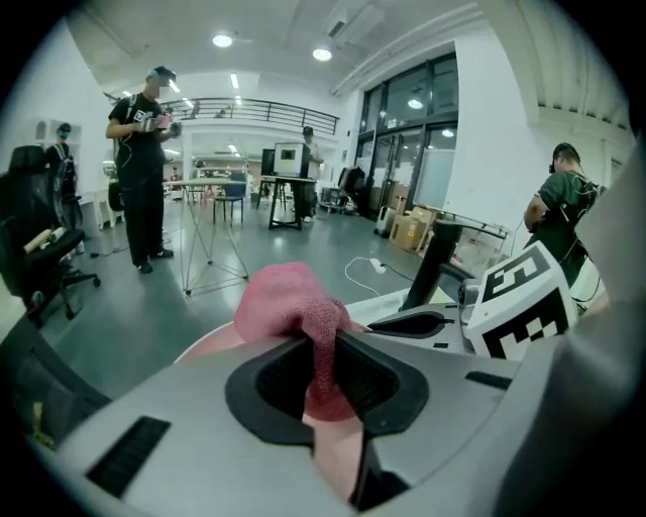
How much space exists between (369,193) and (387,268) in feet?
12.85

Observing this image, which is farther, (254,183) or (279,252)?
(254,183)

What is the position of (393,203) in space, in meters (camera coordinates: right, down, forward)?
(1.982, -1.475, 3.890)

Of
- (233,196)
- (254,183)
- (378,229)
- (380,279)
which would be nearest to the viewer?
(380,279)

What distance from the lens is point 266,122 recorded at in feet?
13.75

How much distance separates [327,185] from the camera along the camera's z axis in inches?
229.96

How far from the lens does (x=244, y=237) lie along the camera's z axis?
1787mm

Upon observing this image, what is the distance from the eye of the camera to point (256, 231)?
204.2cm

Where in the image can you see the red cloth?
(291, 303)

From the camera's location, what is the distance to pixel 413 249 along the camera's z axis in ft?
7.63

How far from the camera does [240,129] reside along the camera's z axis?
3.98 metres

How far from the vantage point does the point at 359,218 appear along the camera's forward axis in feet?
14.44

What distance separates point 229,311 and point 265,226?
1769 mm

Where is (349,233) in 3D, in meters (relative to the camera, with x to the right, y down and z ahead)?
(0.495, -0.403, 2.635)

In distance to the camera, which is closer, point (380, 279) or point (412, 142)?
point (380, 279)

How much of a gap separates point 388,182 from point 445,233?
460.4cm

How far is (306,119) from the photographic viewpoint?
15.327 feet

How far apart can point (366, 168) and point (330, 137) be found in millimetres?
2212
